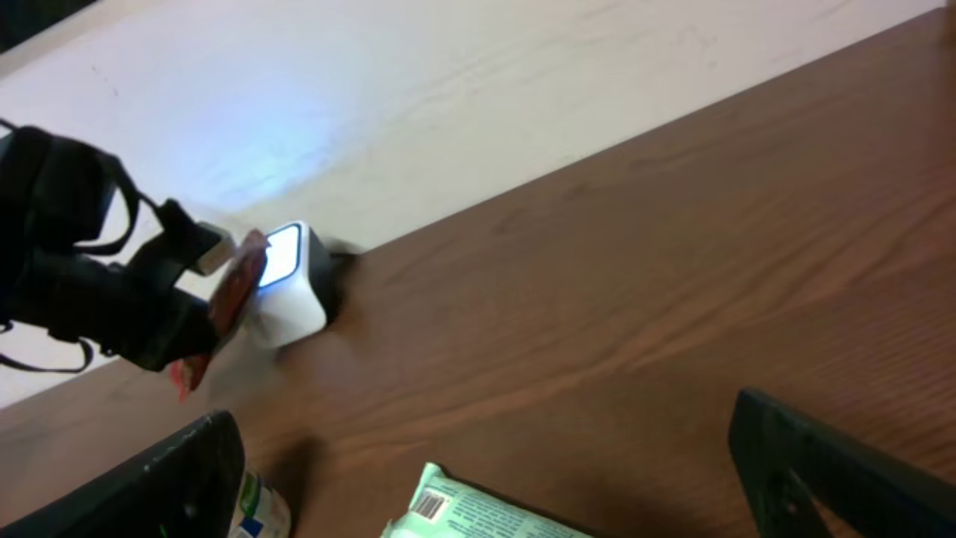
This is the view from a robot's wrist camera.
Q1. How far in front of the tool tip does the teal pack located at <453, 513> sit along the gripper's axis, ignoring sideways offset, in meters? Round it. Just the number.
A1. 0.10

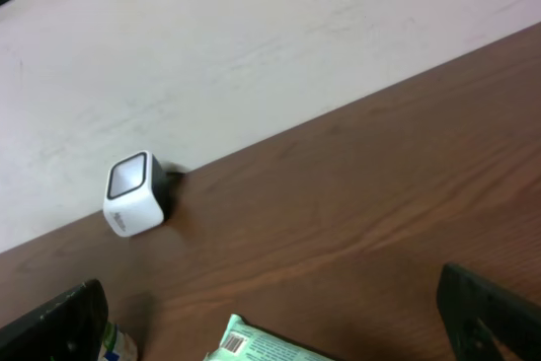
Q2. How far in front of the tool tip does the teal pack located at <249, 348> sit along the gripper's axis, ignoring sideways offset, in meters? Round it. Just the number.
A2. 0.10

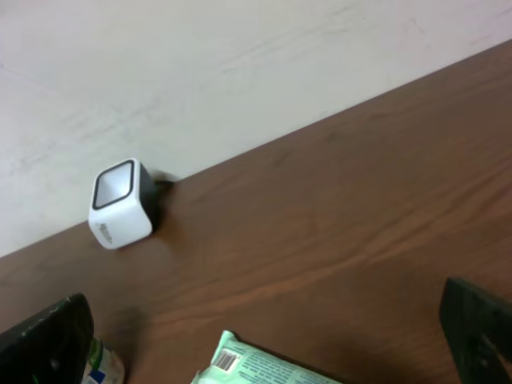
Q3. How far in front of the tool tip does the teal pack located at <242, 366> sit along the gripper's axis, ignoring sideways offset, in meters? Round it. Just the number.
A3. 0.10

